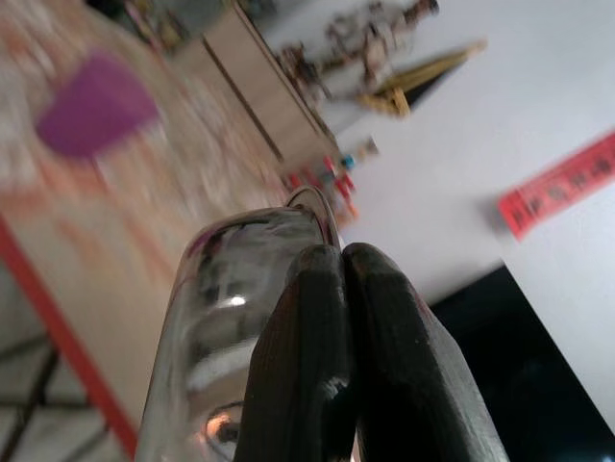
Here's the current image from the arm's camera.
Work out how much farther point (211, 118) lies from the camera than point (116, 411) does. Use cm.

58.6

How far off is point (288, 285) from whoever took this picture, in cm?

7.4

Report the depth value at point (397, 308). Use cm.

6.6

